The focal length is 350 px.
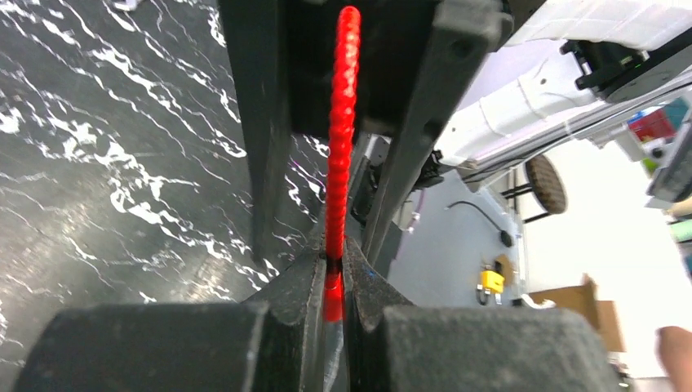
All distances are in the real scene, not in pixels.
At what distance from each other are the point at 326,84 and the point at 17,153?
32.0 centimetres

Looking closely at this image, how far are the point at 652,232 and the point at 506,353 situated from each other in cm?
277.3

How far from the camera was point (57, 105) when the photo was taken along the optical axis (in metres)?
0.338

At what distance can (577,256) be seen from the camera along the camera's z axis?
7.472 ft

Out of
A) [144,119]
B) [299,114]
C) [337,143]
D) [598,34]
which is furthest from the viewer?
[144,119]

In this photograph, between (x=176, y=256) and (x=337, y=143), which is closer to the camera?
(x=337, y=143)

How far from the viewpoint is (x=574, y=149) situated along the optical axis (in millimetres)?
2739

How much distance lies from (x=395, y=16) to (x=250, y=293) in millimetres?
352

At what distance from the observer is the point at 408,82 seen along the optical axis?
13.4cm

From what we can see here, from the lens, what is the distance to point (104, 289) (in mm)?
312

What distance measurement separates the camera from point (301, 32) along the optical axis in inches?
5.01

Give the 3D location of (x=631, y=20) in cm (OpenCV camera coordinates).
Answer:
(23.8, -14.6, 28.5)

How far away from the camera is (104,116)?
0.364 m

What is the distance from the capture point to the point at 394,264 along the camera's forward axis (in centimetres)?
58.9

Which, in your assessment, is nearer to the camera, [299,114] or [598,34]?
[299,114]

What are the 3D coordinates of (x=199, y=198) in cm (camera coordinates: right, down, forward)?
(-16.0, -0.2, 40.2)

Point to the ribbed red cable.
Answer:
(341, 131)
